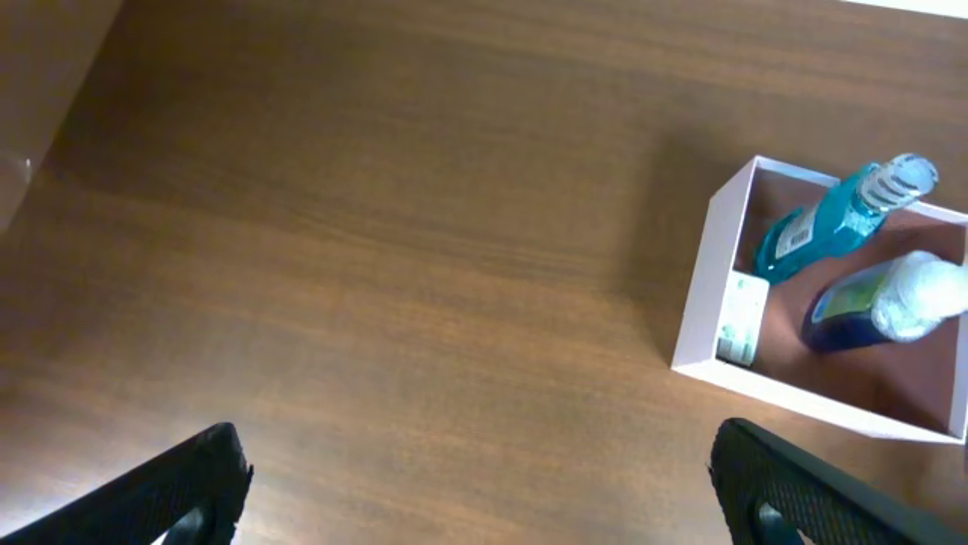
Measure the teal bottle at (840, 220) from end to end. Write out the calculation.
Actual span ~ 17.5 cm
Edges: (756, 274), (931, 163)
Apparent span = sqrt((931 - 756)**2 + (274 - 163)**2) = 207 px
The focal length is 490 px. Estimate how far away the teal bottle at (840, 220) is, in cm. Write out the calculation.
Distance = focal length * actual span / apparent span = 490 * 17.5 / 207 = 41.4 cm
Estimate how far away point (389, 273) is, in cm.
50.3
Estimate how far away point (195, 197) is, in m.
0.53
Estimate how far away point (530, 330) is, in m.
0.48
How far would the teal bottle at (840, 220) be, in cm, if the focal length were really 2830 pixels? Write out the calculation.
Distance = focal length * actual span / apparent span = 2830 * 17.5 / 207 = 239.3 cm
